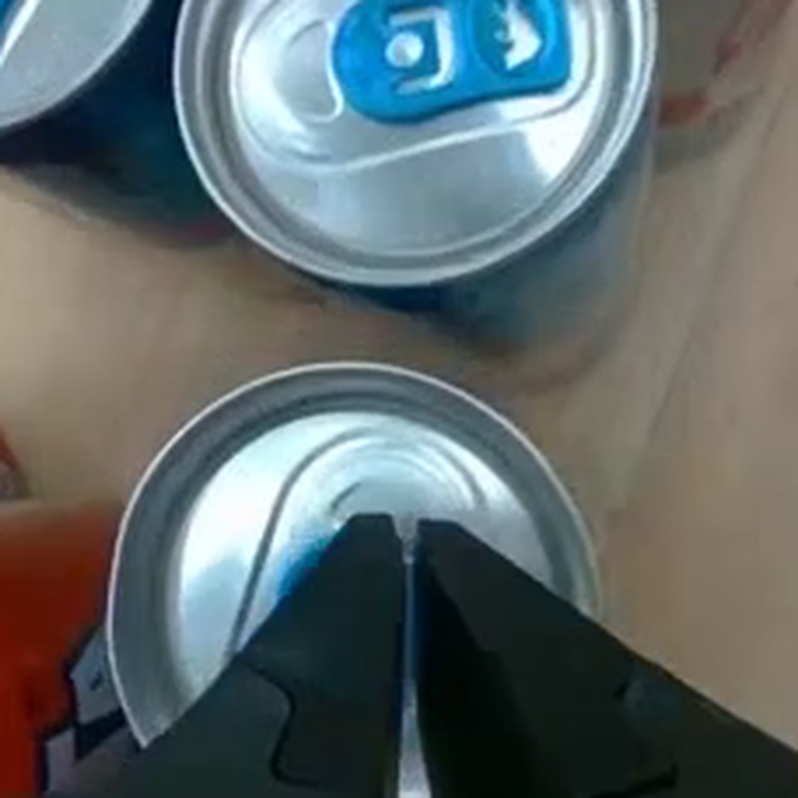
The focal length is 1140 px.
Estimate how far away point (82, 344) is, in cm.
27.4
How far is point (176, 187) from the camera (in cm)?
15.9
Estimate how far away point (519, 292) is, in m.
0.134
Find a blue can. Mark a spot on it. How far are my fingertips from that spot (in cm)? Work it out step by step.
Where the fingertips would meet: pixel (406, 566), depth ≈ 11.0 cm
Blue can: pixel (218, 516), depth ≈ 12.1 cm
Ahead = object depth - fingertip depth = 12.1 - 11.0 = 1.1 cm
Right of the fingertips ≈ -1.9 cm
Down from the fingertips ≈ -0.3 cm
Total distance = sqrt(ahead^2 + right^2 + down^2) = sqrt(1.1^2 + (-1.9)^2 + (-0.3)^2) = 2.2 cm
